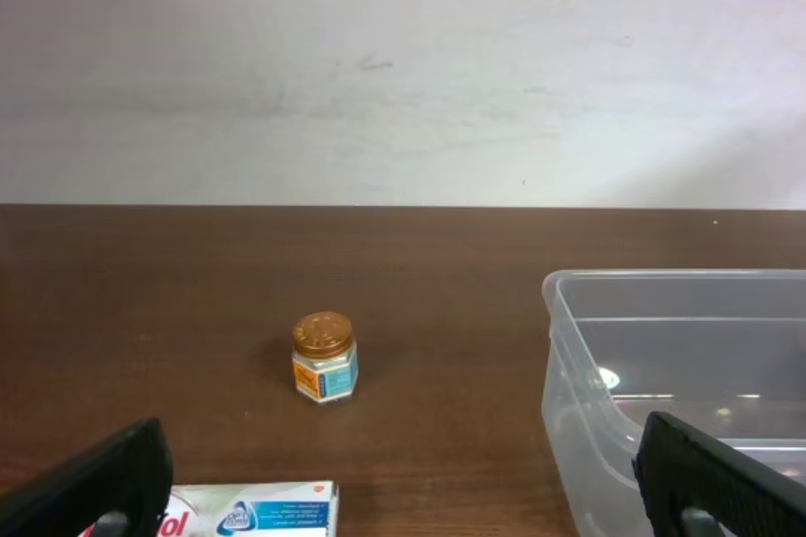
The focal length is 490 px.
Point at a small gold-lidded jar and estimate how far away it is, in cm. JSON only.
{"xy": [323, 334], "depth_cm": 32.4}
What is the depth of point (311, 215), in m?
0.611
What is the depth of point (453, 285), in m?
0.470
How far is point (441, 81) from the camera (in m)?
0.564
